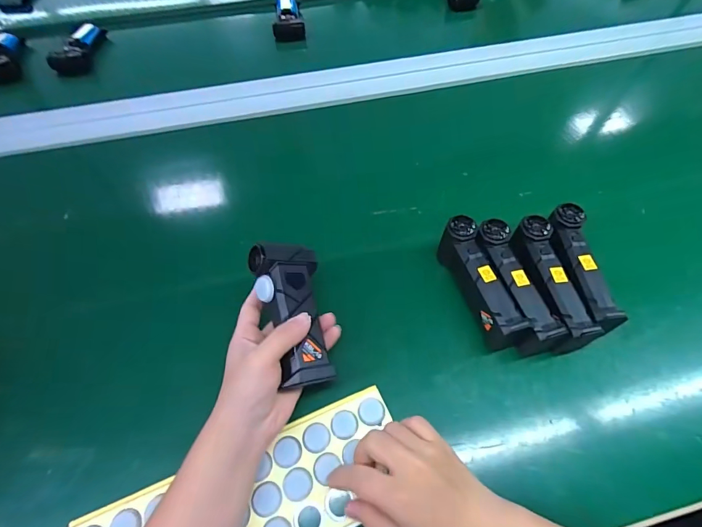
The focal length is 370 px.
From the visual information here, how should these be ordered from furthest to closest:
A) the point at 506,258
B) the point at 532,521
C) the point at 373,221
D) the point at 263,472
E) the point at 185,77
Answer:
1. the point at 185,77
2. the point at 373,221
3. the point at 506,258
4. the point at 263,472
5. the point at 532,521

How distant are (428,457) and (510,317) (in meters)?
0.166

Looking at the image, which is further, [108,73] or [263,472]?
[108,73]

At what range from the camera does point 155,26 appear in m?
0.923

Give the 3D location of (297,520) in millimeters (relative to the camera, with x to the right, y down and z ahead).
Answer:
(-50, 240, 346)

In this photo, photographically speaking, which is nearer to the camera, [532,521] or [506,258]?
[532,521]

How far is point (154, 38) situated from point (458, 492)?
1.151 metres

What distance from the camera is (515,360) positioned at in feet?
1.393

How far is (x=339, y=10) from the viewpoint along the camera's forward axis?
1.018 m

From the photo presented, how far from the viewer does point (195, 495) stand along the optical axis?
0.298 metres

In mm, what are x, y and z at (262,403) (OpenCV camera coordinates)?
(-80, 126, 333)

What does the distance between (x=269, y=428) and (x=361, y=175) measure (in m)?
0.385

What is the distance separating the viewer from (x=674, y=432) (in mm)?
380

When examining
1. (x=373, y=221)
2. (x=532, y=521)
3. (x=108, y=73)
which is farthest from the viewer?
(x=108, y=73)

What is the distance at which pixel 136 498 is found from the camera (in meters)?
0.362

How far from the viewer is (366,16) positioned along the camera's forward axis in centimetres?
106.5

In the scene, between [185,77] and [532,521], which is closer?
[532,521]

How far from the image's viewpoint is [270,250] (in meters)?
0.395

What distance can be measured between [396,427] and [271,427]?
117 millimetres

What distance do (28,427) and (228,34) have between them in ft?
3.700

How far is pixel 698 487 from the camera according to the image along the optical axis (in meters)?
0.355

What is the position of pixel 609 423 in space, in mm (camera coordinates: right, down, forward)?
(270, 166, 386)

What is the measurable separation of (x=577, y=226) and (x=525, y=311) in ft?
0.453
